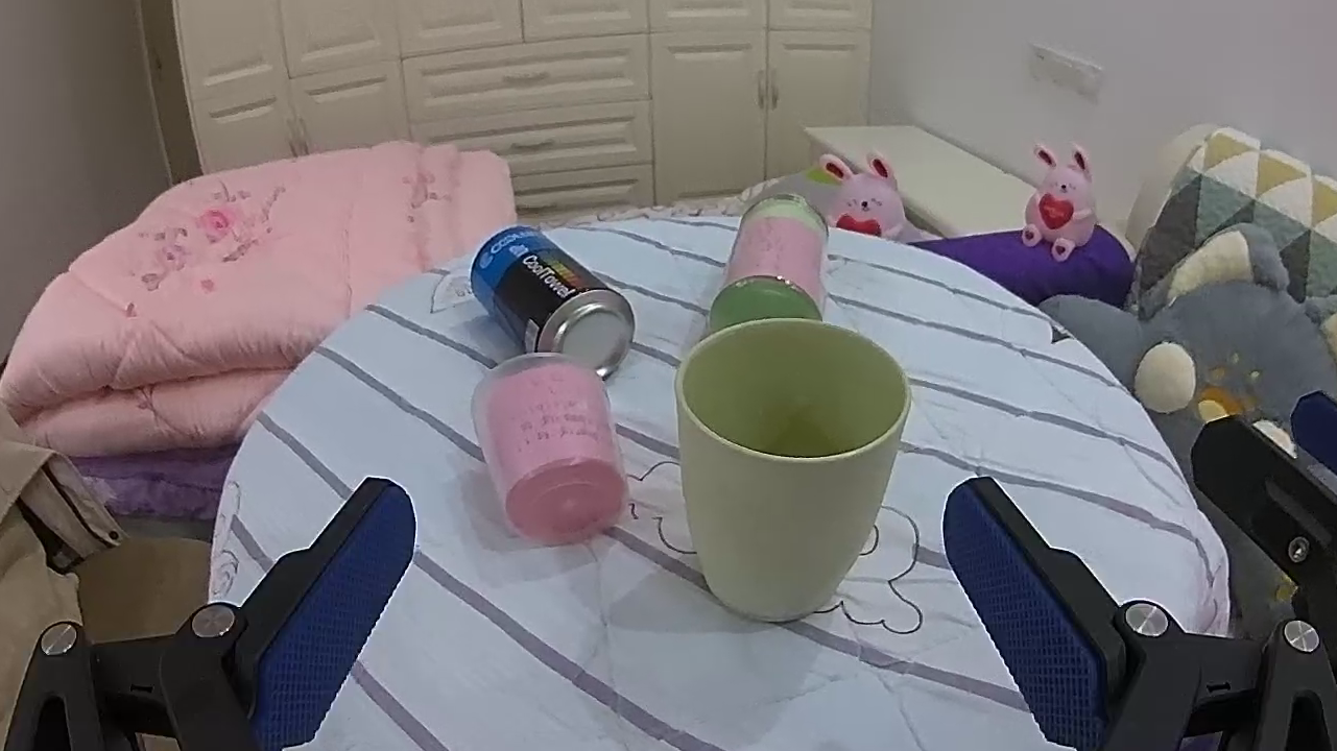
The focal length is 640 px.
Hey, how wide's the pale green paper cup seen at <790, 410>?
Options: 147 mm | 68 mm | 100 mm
68 mm
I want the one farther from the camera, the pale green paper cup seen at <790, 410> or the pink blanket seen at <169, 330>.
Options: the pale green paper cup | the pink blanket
the pink blanket
